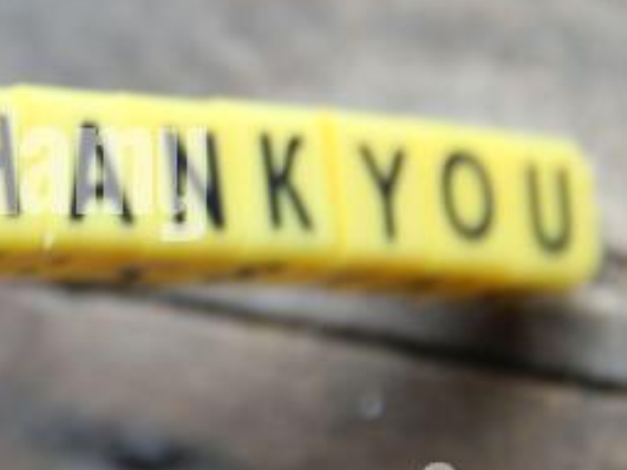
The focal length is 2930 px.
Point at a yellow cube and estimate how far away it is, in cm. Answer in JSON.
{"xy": [84, 180], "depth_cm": 26.6}
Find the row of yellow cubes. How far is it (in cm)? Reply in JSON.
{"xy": [195, 198], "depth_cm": 27.2}
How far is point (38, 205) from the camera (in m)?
0.265
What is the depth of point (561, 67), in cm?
30.9
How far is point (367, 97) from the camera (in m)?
0.317
